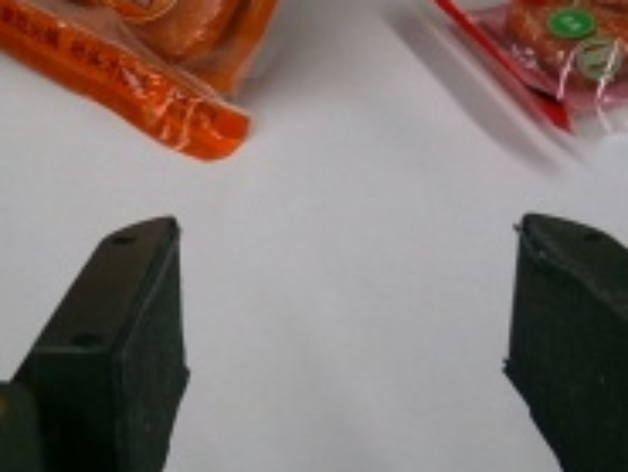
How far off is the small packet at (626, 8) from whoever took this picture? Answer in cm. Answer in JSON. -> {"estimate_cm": 28.6}
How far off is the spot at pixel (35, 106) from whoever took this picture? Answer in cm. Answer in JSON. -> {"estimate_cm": 30.0}
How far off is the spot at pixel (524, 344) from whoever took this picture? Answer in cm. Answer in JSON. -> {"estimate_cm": 10.2}
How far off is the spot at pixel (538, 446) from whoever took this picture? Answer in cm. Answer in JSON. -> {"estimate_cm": 19.1}
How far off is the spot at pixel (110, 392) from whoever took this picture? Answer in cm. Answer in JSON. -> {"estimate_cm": 6.9}
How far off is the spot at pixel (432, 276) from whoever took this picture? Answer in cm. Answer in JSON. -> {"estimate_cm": 23.0}
